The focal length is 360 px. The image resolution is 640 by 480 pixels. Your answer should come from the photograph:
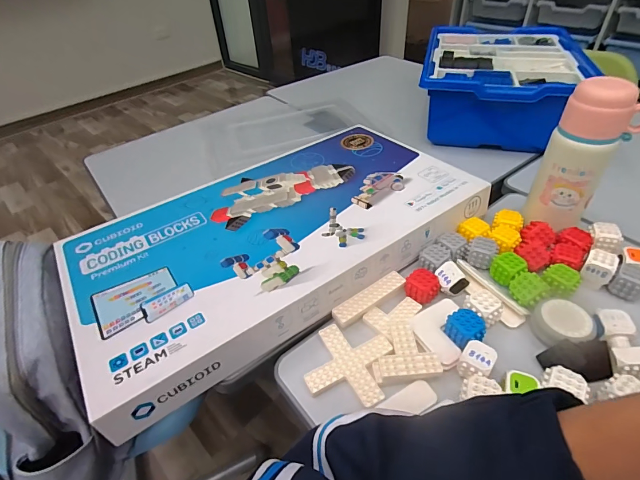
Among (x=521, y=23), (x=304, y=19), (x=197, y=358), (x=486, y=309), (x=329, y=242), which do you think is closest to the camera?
(x=197, y=358)

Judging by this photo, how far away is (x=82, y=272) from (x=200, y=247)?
144 mm

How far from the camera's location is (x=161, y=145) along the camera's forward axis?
0.814 meters

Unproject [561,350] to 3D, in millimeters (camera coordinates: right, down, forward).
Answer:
(252, 115, 380)

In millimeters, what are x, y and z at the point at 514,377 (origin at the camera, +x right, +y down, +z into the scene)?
(190, 134, 355)

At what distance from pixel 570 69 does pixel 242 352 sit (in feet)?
2.533

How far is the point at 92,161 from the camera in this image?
76.6 cm

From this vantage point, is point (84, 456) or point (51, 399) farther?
point (84, 456)

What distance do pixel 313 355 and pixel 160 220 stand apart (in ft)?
0.974

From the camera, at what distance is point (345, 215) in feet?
1.666

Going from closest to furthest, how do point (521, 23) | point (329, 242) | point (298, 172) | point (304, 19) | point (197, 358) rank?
1. point (197, 358)
2. point (329, 242)
3. point (298, 172)
4. point (521, 23)
5. point (304, 19)

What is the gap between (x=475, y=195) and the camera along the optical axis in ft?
1.694

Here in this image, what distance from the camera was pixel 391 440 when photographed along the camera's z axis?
0.263 metres

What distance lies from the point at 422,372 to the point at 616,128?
0.358 m

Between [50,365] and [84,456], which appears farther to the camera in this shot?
[84,456]

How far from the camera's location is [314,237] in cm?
47.8

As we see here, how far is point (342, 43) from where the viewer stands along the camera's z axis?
6.925 feet

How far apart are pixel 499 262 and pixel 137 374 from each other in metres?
0.428

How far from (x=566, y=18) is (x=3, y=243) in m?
2.344

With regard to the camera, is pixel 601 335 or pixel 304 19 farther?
pixel 304 19

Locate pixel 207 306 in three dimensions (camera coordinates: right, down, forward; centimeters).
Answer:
(-12.5, 7.3, 40.5)

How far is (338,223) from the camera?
0.495 metres

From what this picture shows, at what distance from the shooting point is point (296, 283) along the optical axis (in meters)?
0.423
